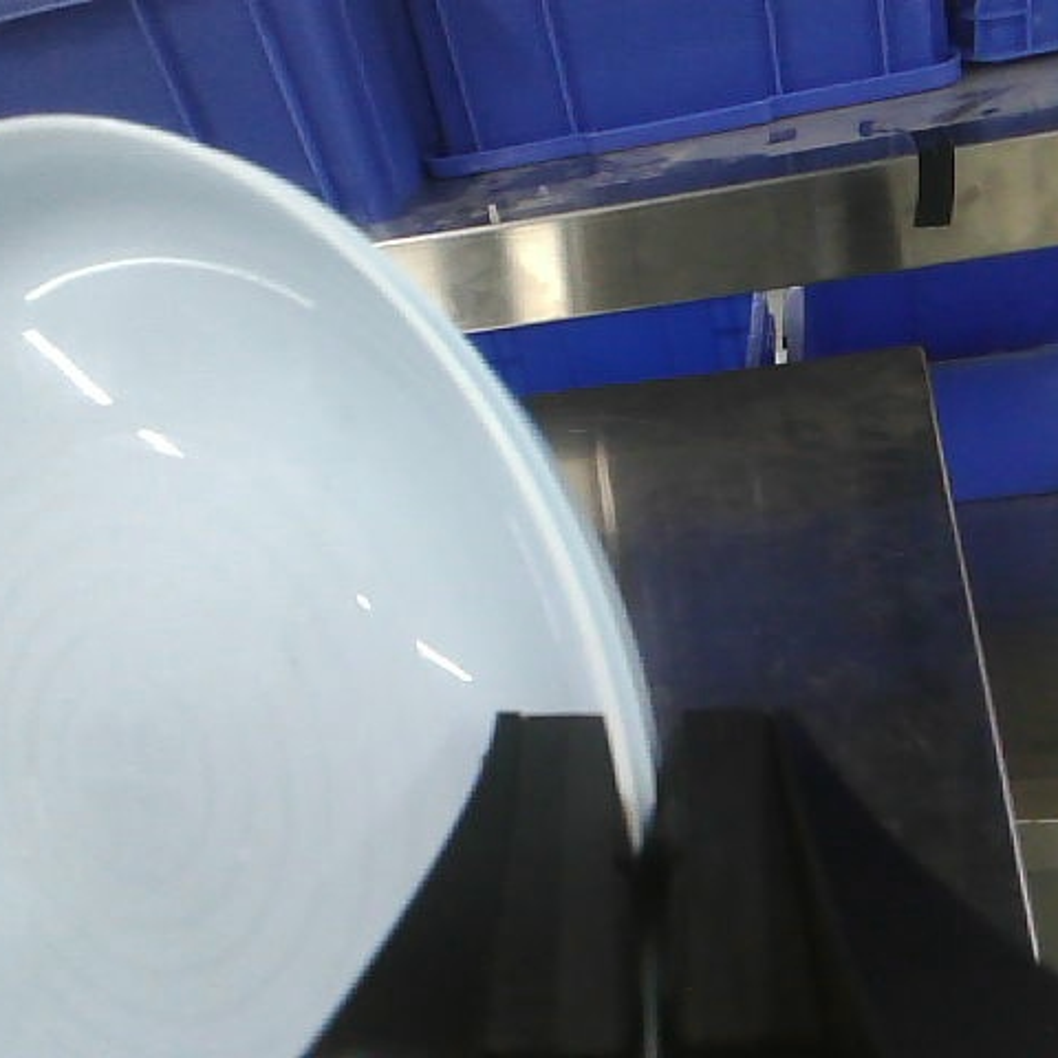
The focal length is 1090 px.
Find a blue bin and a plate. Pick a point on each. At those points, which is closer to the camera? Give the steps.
Blue bin: at (538, 78), depth: about 70.9 cm
Plate: at (258, 545), depth: about 16.8 cm
Comparison: 16.8 < 70.9
Answer: plate
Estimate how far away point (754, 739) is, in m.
0.11
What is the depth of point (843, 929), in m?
0.08
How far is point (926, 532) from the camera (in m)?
0.45
